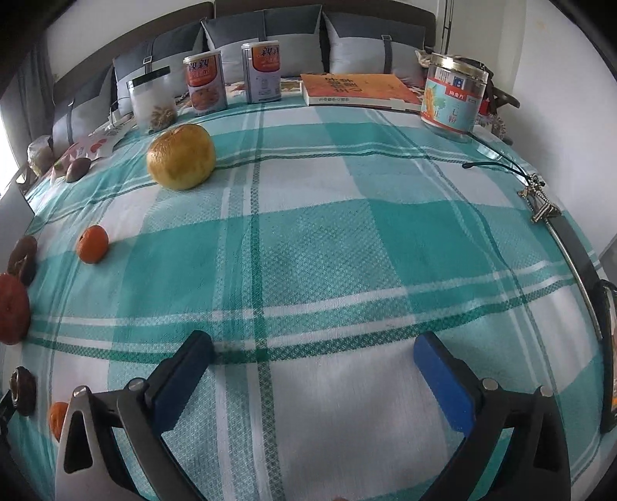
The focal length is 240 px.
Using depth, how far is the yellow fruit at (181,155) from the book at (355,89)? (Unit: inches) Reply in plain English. Estimated: 12.7 inches.
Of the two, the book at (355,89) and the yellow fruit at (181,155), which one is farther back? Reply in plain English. I think the book.
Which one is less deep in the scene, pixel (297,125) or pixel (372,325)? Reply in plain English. Closer: pixel (372,325)
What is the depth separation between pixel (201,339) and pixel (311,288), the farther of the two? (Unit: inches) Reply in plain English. Close to 1.2 inches.
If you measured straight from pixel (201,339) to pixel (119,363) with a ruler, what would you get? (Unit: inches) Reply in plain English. Around 2.6 inches.
